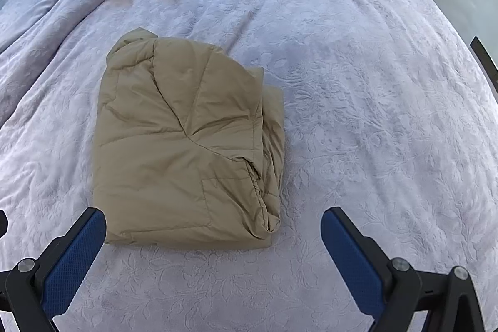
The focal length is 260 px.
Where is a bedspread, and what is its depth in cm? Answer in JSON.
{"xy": [396, 130], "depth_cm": 39.7}
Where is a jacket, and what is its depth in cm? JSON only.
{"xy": [188, 143], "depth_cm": 32.4}
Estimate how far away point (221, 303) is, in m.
0.312
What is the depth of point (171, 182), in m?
0.307
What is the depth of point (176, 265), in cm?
34.8
